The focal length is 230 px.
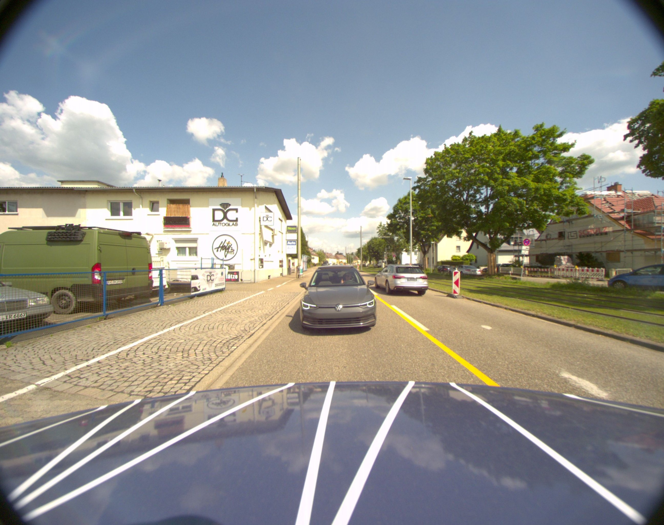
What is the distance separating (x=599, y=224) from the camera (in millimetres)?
24707

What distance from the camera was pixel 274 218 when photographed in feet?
73.3

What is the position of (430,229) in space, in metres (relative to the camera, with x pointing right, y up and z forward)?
(14.77, 5.39, 35.49)

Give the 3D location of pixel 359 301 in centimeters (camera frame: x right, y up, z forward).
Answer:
(58, -81, 517)

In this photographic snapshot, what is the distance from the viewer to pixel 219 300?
33.6 feet

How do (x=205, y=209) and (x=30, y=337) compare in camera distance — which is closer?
(x=30, y=337)

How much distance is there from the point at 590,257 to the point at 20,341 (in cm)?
4024

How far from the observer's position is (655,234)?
22272 millimetres

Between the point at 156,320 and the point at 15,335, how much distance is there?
255 centimetres

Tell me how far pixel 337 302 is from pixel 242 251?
1466 cm

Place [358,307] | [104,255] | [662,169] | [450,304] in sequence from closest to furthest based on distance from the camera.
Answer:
[358,307] < [104,255] < [450,304] < [662,169]

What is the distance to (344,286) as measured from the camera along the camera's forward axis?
22.5 ft

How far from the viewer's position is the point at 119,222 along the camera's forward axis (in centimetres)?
1789

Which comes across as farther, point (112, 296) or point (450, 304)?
point (450, 304)

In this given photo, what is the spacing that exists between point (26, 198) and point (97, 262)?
818 inches

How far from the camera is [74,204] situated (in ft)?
59.2

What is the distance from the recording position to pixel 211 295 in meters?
11.4

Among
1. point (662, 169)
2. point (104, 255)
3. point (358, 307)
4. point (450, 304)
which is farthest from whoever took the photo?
point (662, 169)

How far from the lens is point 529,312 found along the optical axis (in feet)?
24.0

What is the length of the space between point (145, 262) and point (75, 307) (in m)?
2.29

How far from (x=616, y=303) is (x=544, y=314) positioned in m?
5.45

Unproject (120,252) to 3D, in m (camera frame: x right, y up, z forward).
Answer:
(-6.82, 0.39, 7.46)

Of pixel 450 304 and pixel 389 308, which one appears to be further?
pixel 450 304
